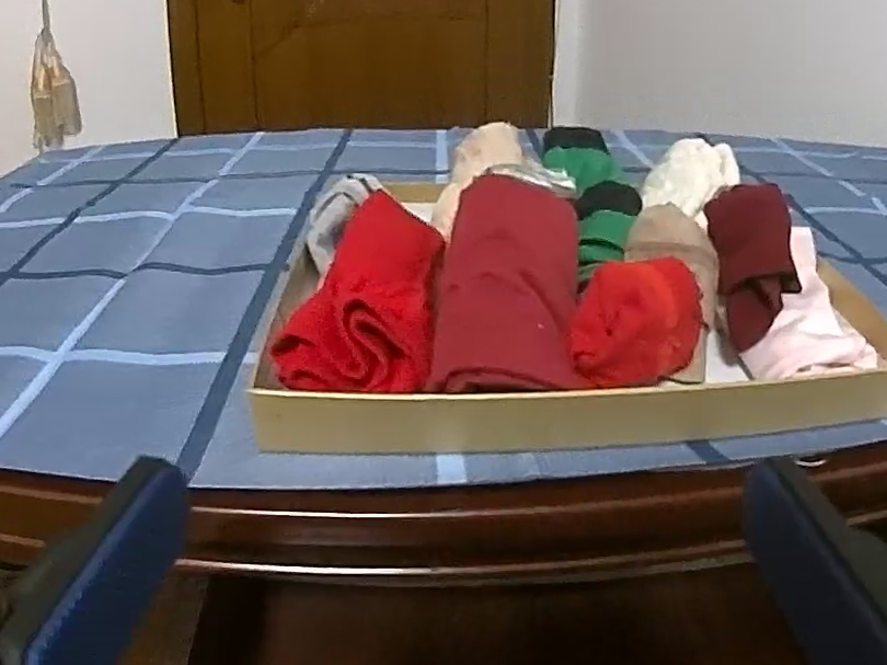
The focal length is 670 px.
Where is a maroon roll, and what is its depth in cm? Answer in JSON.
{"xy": [509, 277], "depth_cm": 27.8}
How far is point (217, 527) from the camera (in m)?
0.223
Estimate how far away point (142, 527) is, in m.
0.080
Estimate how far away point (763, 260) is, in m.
0.292
